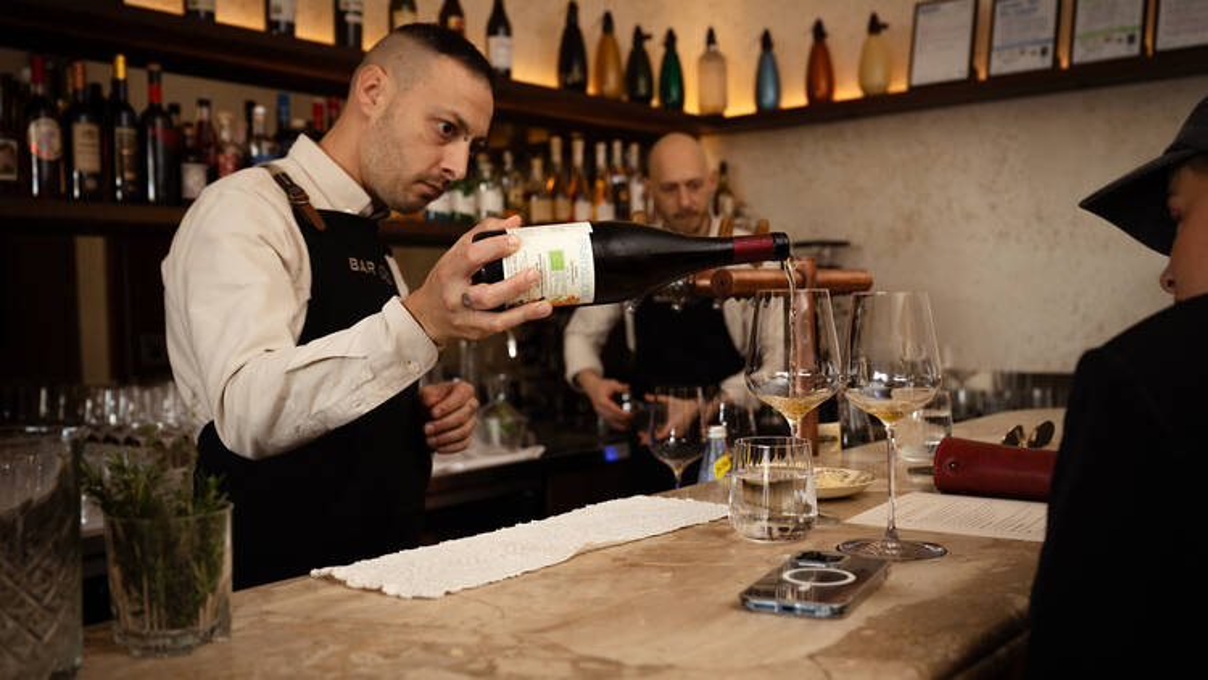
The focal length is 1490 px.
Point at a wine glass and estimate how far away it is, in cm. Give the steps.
Location: (891, 390)
Opposite edges: (891, 294), (891, 558)
Size in pixels = 558 - 294 = 264 px
Actual size: about 22.5 cm
Depth = focal length * actual size / size in pixels = 1490 * 22.5 / 264 = 127.0 cm
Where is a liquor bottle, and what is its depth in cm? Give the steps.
Location: (619, 260)
Opposite edges: (474, 276), (786, 247)
Size in pixels = sqrt((786 - 474)^2 + (276 - 247)^2) = 313 px
Actual size: about 28.9 cm
Depth = focal length * actual size / size in pixels = 1490 * 28.9 / 313 = 137.6 cm
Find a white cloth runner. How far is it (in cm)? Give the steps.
Location: (521, 548)
Opposite edges: (311, 574), (723, 506)
Size in pixels = sqrt((723 - 311)^2 + (574 - 506)^2) = 418 px
Actual size: about 35.0 cm
Depth = focal length * actual size / size in pixels = 1490 * 35.0 / 418 = 124.8 cm
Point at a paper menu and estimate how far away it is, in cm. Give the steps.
Location: (963, 516)
Opposite edges: (848, 519), (1044, 521)
Size in pixels = sqrt((1044 - 848)^2 + (521 - 519)^2) = 196 px
Actual size: about 17.9 cm
Depth = focal length * actual size / size in pixels = 1490 * 17.9 / 196 = 136.1 cm
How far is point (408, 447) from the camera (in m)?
1.705
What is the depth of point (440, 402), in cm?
170.6
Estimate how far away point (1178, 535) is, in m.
0.924
